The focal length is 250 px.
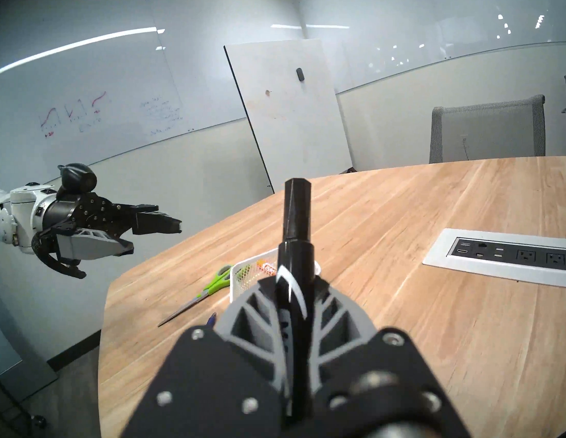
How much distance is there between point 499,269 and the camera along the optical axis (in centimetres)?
29.5

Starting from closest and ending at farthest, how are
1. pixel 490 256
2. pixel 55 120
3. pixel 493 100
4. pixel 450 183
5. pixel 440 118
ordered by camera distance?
1. pixel 490 256
2. pixel 450 183
3. pixel 440 118
4. pixel 55 120
5. pixel 493 100

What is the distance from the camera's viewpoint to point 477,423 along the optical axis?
0.152 m

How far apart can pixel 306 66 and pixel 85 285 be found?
9.107 feet

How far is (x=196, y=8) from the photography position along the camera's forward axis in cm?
193.7

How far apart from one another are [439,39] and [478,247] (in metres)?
2.434

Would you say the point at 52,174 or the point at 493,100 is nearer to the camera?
the point at 52,174

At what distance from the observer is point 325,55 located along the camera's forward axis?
2670 millimetres

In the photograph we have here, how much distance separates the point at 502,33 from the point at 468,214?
2237 mm

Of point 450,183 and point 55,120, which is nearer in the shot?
point 450,183

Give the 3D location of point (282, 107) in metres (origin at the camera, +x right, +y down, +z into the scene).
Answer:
(-0.011, -1.067, 2.327)

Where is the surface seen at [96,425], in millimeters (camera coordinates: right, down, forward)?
(-989, 1084, 1011)

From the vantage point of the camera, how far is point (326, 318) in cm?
8.7

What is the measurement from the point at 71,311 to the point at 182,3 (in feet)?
8.684

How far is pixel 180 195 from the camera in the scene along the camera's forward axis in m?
2.049

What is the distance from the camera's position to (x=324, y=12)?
2.451 meters

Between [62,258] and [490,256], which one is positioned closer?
[62,258]

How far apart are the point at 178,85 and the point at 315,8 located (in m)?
1.840

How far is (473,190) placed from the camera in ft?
1.755

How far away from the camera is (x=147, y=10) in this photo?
1689 mm

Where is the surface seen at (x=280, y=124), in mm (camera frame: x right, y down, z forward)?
(-25, -903, 2328)

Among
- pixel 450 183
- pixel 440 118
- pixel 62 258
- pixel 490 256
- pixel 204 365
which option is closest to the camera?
pixel 204 365

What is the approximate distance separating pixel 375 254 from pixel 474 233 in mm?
174
